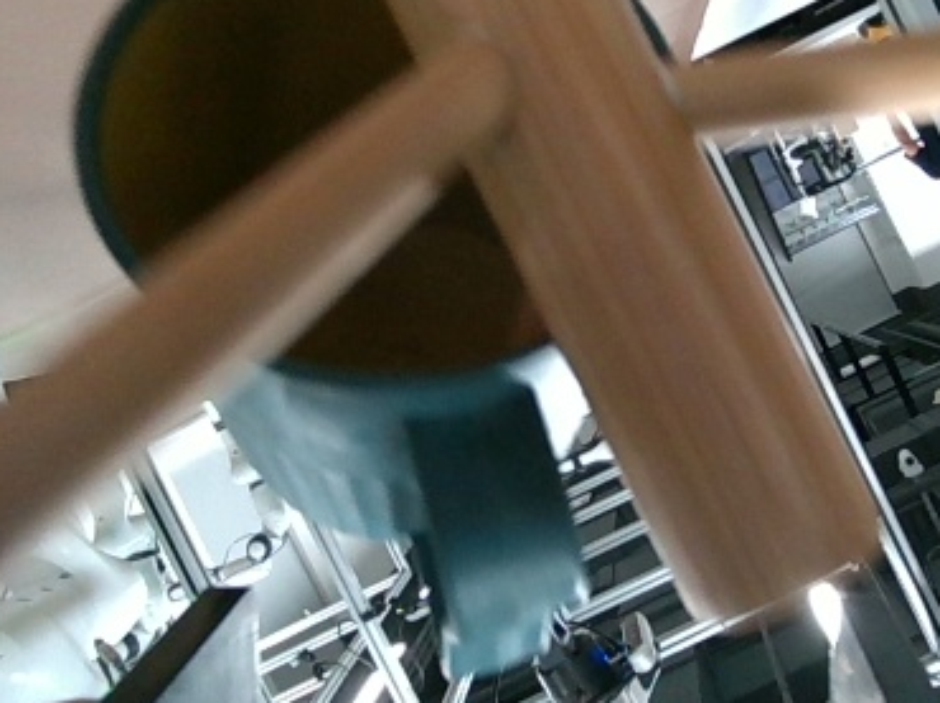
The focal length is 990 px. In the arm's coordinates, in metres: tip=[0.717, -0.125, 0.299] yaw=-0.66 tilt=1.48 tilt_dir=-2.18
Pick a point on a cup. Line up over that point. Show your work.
Cup: pixel (273, 64)
Going straight down, the gripper lands at: (290, 150)
Offset right in the picture ≈ 0.005 m
Offset up in the picture ≈ 0.008 m
Picture right, in the arm's axes = (cos(yaw), sin(yaw)) = (cos(-0.66), sin(-0.66)) = (0.790, -0.613)
Picture up, in the arm's axes = (-sin(yaw), cos(yaw)) = (0.613, 0.790)
Move = offset right × picture right + offset up × picture up = 0.005 × (0.790, -0.613) + 0.008 × (0.613, 0.790) = (0.009, 0.003) m
Goal = tip + move = (0.717, -0.125) + (0.009, 0.003) = (0.726, -0.122) m
Length of the move = √(0.009² + 0.003²) = 0.009 m
Already lined up (within 0.02 m)? 0.009 < 0.02, so yes
